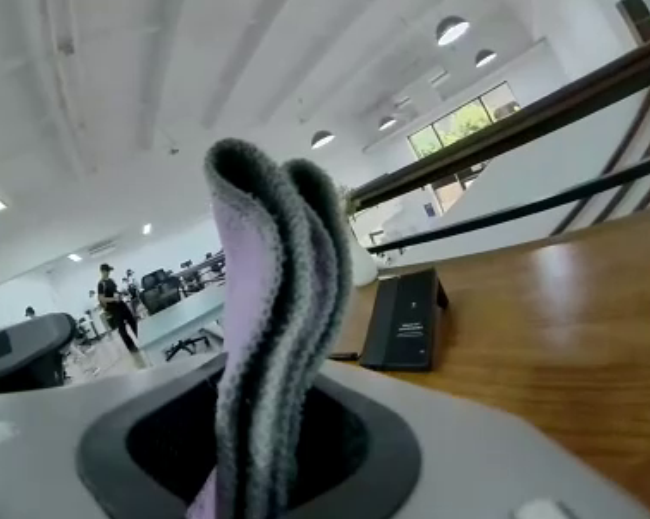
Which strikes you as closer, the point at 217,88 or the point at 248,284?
the point at 248,284

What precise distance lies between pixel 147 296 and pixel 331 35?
5578 millimetres

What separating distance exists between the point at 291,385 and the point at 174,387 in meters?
0.037

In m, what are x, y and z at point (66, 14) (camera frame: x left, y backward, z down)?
(2.439, -1.086, -2.485)

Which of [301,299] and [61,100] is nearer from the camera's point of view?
[301,299]

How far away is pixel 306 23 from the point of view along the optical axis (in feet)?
11.236

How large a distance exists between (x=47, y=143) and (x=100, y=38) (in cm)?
221.5

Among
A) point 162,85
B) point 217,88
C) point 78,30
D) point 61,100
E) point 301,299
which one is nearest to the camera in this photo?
point 301,299

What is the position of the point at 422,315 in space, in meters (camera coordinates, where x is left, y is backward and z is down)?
(-0.215, -0.587, 0.123)

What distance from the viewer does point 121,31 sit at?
183.3 cm

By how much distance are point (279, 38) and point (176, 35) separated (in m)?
1.838

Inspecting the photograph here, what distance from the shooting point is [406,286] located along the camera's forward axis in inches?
26.05

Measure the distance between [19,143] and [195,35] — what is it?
334.4 centimetres

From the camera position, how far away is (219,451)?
7.7cm

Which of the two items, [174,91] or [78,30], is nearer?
[78,30]

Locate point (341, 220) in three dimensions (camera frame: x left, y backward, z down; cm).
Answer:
(-0.6, -8.9, -1.3)

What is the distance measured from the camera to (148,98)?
3.255 metres

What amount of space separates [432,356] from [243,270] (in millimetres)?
537

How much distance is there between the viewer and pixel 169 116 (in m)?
4.008

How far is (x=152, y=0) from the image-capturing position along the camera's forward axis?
1.729 metres

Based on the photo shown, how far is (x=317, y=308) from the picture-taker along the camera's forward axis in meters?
0.084

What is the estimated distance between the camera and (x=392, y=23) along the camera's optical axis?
3.863m

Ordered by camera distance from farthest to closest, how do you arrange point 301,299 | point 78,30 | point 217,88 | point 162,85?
1. point 217,88
2. point 162,85
3. point 78,30
4. point 301,299
